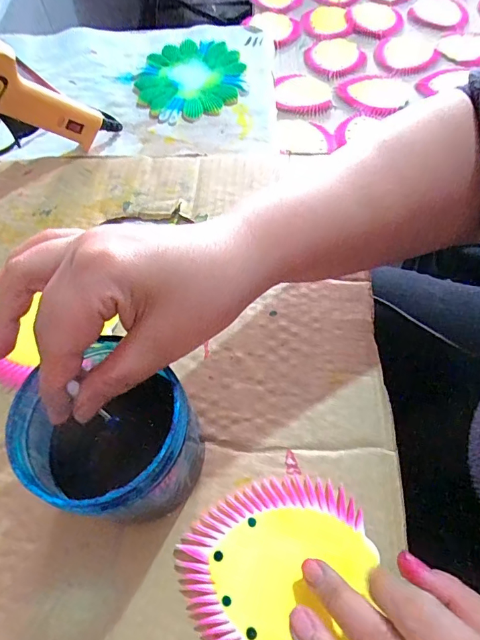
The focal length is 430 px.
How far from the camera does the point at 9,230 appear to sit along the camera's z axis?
374 millimetres

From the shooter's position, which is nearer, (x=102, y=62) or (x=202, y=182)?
(x=202, y=182)

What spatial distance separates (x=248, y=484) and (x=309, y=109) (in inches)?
22.57

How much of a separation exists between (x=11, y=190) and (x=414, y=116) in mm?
570

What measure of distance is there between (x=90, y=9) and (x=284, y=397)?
50.42 inches

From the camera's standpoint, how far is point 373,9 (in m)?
0.757

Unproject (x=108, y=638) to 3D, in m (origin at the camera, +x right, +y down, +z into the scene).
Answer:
(-0.070, 0.170, 0.227)

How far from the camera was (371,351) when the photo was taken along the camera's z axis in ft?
0.974

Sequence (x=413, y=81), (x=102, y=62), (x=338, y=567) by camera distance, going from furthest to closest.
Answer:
(x=413, y=81)
(x=102, y=62)
(x=338, y=567)

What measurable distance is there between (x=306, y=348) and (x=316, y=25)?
28.58 inches

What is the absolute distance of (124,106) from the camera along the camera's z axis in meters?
0.456

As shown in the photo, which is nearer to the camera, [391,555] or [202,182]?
[391,555]

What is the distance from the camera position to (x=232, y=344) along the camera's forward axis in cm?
30.4

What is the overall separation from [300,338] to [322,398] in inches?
1.80

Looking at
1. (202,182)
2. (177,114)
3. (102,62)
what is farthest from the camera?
(102,62)

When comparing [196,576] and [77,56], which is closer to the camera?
[196,576]

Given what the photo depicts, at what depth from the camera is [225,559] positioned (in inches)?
9.22

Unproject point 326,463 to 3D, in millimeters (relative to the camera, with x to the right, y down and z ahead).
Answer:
(53, 88, 262)

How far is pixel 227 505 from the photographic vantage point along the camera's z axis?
25.1 cm

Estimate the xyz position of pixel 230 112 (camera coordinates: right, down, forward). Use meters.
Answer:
(-0.010, -0.216, 0.443)

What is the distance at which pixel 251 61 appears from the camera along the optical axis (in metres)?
0.467

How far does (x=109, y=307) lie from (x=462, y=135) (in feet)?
0.725

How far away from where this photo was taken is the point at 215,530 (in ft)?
0.796
